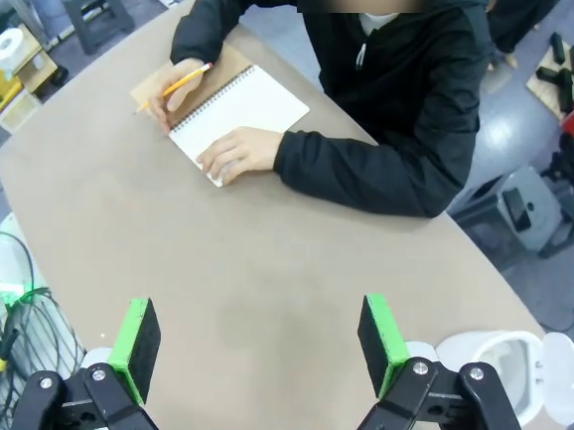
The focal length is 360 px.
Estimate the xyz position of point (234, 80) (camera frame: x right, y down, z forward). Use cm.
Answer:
(-9.6, -24.6, 62.6)

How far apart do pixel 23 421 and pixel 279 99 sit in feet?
2.003

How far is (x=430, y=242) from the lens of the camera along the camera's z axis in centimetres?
54.2

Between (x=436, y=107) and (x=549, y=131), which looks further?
(x=549, y=131)

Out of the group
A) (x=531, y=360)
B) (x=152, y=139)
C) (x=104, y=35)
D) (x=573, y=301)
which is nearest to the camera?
(x=531, y=360)

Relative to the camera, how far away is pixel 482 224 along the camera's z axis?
1193mm

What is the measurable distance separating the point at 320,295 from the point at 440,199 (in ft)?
0.749

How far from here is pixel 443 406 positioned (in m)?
0.087

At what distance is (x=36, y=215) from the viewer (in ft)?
1.838

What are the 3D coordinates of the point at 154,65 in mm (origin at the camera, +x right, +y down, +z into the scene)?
(-265, -299, 645)

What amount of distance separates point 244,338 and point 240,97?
404 mm

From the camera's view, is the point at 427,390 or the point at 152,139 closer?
the point at 427,390

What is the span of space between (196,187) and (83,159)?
236 millimetres

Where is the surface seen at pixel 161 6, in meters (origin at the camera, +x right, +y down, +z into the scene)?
(-0.770, -1.276, 1.858)

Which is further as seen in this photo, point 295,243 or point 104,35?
point 104,35

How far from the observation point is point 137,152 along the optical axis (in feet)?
1.937

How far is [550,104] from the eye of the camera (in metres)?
1.654

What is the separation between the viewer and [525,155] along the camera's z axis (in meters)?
1.574

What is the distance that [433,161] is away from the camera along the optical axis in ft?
1.619

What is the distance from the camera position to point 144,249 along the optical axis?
1.781 ft

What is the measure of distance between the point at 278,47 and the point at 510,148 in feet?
4.296

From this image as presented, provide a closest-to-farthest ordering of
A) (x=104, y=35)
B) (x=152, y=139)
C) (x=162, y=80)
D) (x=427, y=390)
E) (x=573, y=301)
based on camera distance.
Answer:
(x=427, y=390) → (x=162, y=80) → (x=152, y=139) → (x=573, y=301) → (x=104, y=35)

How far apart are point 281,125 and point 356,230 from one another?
0.217m
